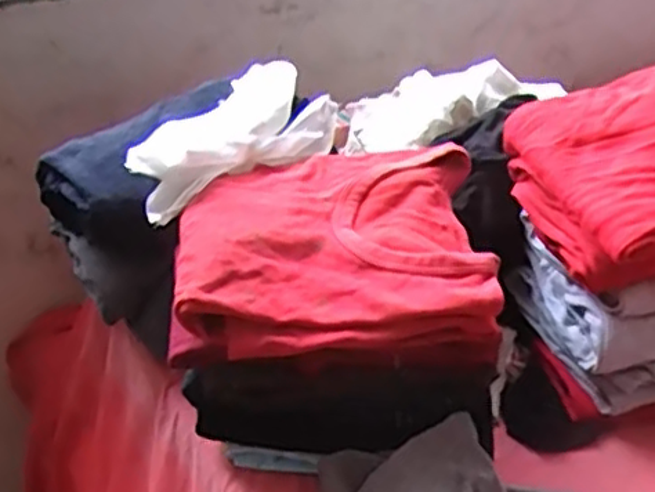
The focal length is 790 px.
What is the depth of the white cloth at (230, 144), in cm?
74.6
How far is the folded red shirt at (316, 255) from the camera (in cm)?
64.0
